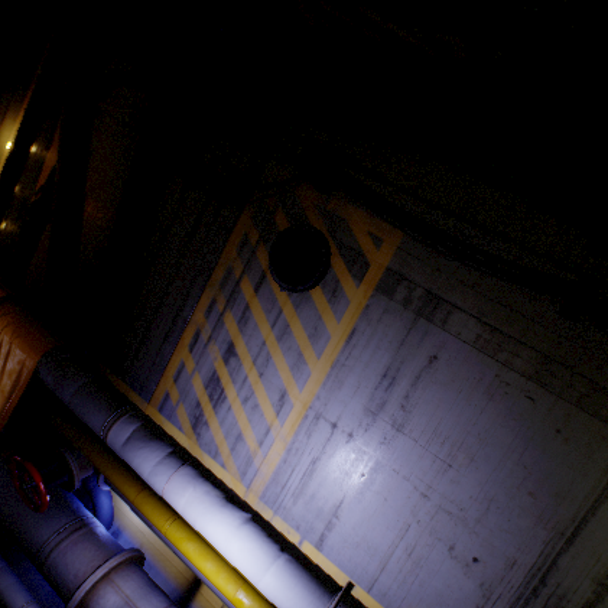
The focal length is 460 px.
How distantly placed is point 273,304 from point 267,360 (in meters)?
0.70

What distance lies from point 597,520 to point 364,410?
2.45m

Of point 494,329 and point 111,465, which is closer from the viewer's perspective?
point 494,329

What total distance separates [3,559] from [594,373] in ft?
21.7

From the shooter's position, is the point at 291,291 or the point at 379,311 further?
the point at 291,291

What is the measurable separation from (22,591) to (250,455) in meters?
2.72

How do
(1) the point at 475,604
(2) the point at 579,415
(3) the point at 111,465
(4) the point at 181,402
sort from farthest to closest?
(4) the point at 181,402
(3) the point at 111,465
(1) the point at 475,604
(2) the point at 579,415

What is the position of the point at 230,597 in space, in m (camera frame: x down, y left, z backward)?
(2.88, 0.70, -4.52)

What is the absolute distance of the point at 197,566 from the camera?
4723mm

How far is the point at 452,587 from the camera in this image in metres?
4.58

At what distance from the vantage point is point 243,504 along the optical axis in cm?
465

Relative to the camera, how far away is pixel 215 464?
6.01 m

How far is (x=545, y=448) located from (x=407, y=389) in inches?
57.2

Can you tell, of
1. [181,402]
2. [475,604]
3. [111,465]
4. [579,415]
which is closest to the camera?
[579,415]

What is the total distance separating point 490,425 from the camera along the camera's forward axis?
178 inches

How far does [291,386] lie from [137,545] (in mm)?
3242

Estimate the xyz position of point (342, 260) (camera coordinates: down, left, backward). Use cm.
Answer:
(-50, -48, -540)

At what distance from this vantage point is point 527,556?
428 centimetres

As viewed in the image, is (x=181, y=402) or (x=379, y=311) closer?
(x=379, y=311)

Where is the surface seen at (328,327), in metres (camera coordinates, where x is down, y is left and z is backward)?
(0.28, -0.31, -5.43)

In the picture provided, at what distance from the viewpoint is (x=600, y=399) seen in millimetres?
4108

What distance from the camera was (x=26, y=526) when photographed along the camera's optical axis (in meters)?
5.62

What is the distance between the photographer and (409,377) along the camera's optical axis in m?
4.94
